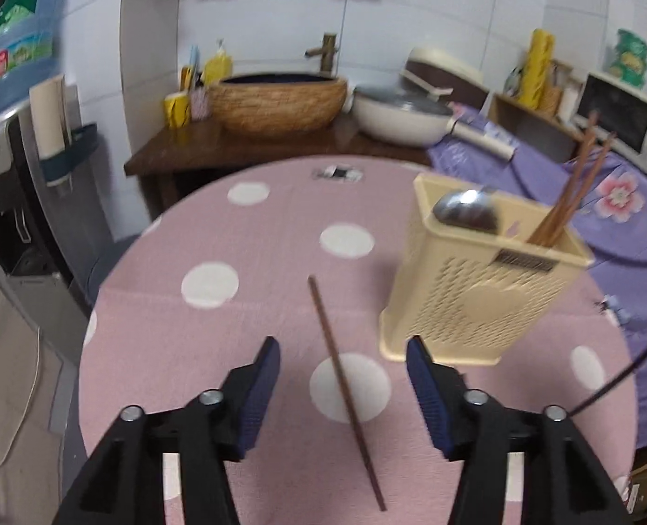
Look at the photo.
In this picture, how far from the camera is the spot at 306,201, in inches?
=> Approx. 17.6 inches.
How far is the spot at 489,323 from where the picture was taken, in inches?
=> Approx. 7.9 inches.
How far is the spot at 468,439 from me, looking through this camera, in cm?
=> Approx. 5.8 centimetres.
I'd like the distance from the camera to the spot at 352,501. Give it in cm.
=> Approx. 15.9 centimetres.
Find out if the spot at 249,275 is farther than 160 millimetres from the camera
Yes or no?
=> Yes.
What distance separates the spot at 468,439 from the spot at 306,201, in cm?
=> Approx. 42.0 centimetres.
